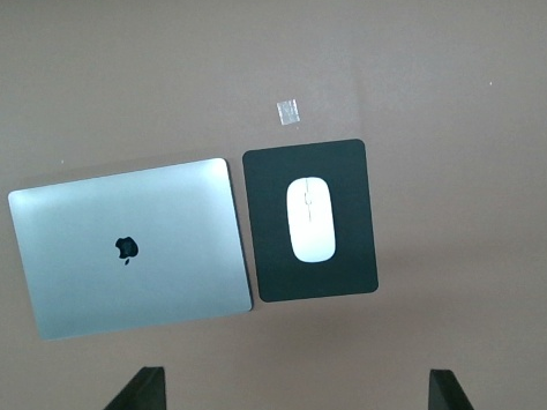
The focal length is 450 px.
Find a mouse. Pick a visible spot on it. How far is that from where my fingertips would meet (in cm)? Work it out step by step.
Where the fingertips would meet: at (298, 379), depth ≈ 16.4 cm
Mouse: at (308, 194), depth ≈ 59.4 cm
Ahead = object depth - fingertip depth = 59.4 - 16.4 = 43.0 cm
Right of the fingertips ≈ -1.4 cm
Down from the fingertips ≈ -8.3 cm
Straight-line distance = √(ahead² + right² + down²) = √(43.0² + (-1.4)² + (-8.3)²) = 43.8 cm
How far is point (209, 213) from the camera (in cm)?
59.1
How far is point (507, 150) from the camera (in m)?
0.583
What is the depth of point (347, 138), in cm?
58.7
